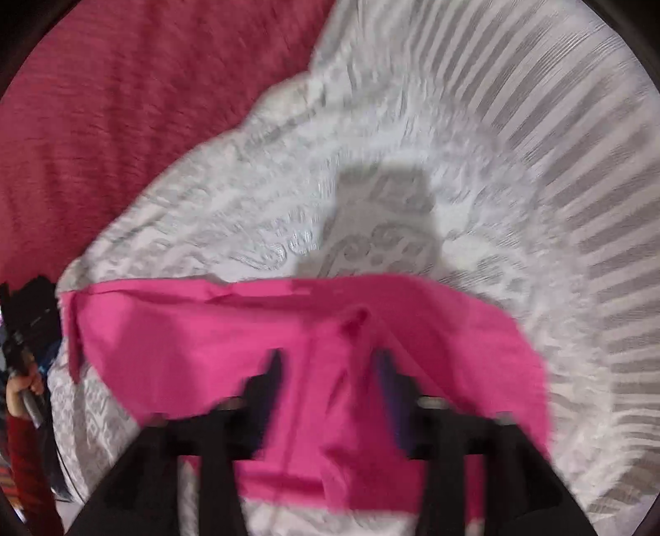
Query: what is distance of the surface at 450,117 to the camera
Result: About 0.194 m.
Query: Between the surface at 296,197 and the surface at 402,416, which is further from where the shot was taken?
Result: The surface at 296,197.
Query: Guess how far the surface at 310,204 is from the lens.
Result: About 0.249 m.
